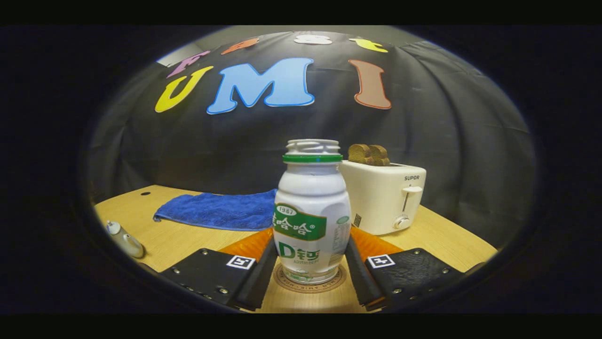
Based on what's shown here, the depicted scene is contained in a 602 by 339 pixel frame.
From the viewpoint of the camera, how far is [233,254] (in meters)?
0.08

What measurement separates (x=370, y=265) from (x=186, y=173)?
0.63 metres

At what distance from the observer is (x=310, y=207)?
0.279 ft

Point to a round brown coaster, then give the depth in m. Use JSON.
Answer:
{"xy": [310, 284], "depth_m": 0.106}

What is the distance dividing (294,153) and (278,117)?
339mm

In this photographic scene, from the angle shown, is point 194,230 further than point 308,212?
Yes

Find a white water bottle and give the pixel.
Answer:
(310,212)

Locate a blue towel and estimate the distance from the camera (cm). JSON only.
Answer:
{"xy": [221, 209], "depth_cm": 25.3}

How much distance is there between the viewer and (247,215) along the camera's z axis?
0.25 meters

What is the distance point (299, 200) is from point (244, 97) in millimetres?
439

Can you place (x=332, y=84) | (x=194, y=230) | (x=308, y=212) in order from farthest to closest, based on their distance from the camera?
(x=332, y=84) > (x=194, y=230) > (x=308, y=212)

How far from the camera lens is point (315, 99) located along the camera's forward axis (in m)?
0.35

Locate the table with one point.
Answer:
(178,240)

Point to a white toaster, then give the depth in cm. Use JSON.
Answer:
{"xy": [383, 195], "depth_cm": 19.8}

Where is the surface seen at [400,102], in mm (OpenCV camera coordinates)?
(361, -322, 326)

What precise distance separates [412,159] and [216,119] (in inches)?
27.74

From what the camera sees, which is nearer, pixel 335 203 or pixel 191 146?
pixel 335 203

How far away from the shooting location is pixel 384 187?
193mm

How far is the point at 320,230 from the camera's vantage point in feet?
0.29

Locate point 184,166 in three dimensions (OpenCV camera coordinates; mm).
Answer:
(-476, -66, 415)

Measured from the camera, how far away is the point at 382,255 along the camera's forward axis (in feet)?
0.23

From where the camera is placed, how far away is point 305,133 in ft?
1.26
